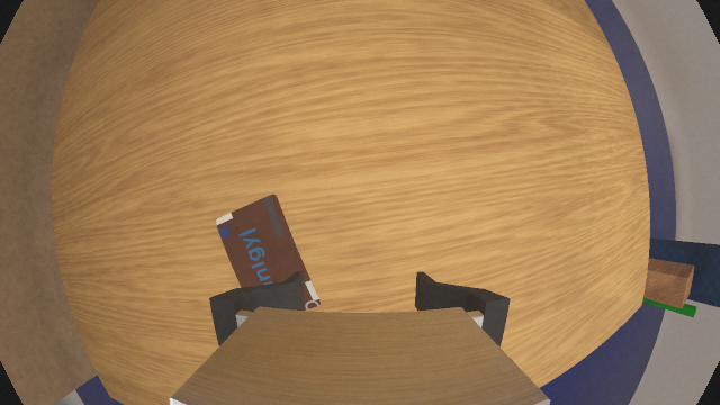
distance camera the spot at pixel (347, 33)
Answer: Close to 16.7 centimeters.
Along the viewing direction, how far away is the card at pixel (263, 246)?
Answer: Roughly 16.2 centimeters from the viewpoint.
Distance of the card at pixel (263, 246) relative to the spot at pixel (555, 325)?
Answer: I'd say 28.6 centimeters.
